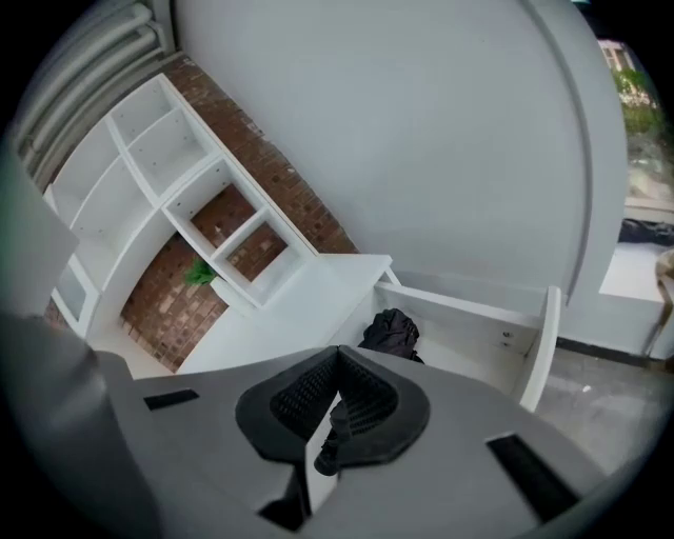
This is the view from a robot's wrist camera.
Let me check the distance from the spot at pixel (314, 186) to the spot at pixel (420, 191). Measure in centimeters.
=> The estimated distance from the spot at pixel (420, 191) to the spot at pixel (314, 186) is 61.9 centimetres.
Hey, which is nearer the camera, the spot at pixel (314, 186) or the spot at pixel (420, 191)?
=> Looking at the spot at pixel (314, 186) and the spot at pixel (420, 191), the camera sits closer to the spot at pixel (420, 191).
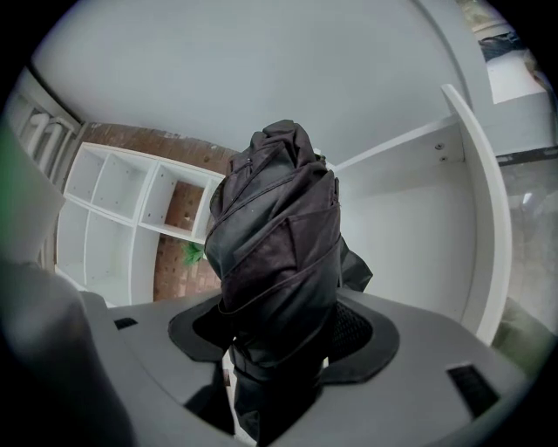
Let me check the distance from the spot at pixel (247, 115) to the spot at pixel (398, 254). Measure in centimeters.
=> The estimated distance from the spot at pixel (398, 254) to the spot at pixel (247, 115) is 78.0 centimetres.
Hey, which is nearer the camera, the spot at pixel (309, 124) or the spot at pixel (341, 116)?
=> Looking at the spot at pixel (309, 124) and the spot at pixel (341, 116), the camera sits closer to the spot at pixel (341, 116).
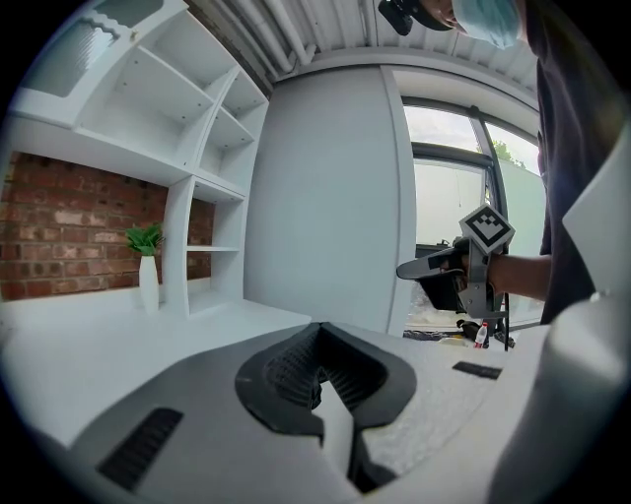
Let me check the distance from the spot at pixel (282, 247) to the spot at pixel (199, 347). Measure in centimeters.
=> The estimated distance from the spot at pixel (199, 347) to the spot at pixel (282, 247) is 77.2 centimetres.
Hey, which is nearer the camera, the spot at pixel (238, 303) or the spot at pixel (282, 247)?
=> Looking at the spot at pixel (238, 303) and the spot at pixel (282, 247), the camera sits closer to the spot at pixel (238, 303).
